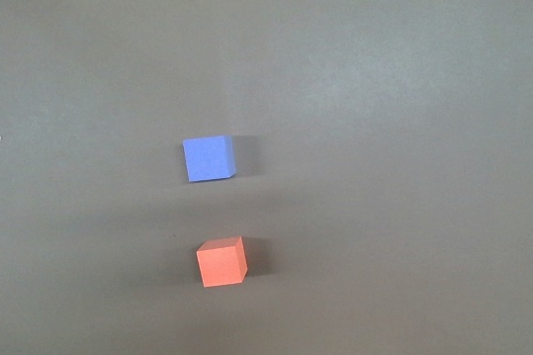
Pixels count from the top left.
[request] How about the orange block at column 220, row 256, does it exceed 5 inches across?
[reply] No
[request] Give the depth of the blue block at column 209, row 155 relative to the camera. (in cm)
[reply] Around 55.1 centimeters.
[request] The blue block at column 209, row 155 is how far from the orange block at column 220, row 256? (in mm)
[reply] Around 154 millimeters.
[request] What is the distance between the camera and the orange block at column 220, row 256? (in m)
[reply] About 0.593 meters.
